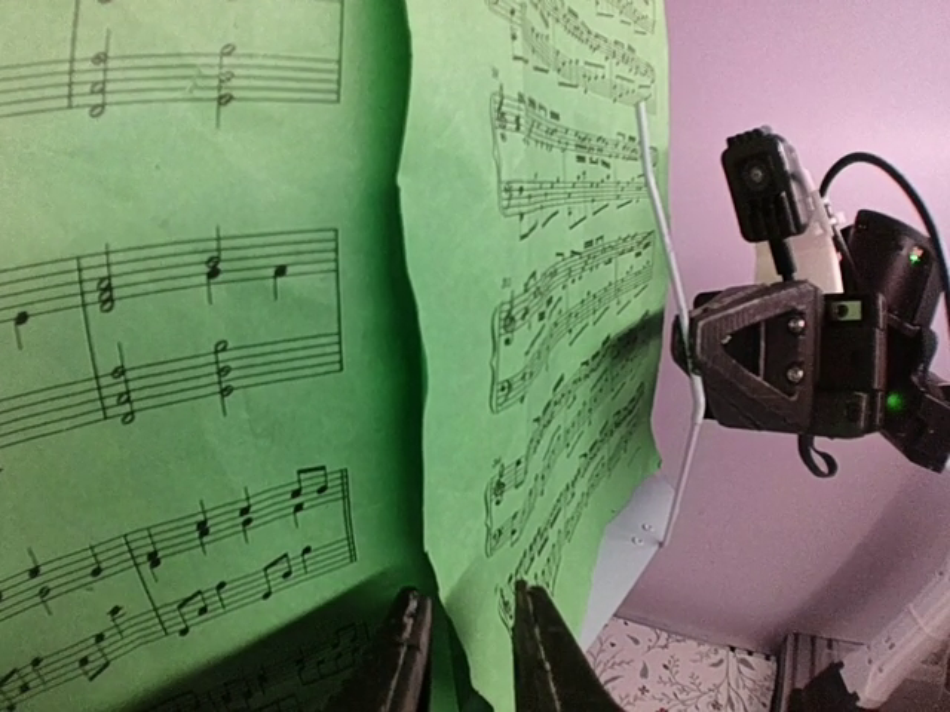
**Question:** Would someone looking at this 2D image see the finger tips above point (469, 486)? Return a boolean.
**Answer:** False.

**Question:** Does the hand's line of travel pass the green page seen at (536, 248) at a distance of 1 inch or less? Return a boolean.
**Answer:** false

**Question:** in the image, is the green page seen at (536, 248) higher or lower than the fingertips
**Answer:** The green page seen at (536, 248) is higher in the image.

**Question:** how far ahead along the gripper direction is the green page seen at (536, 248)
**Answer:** The green page seen at (536, 248) is 5.9 centimetres ahead.

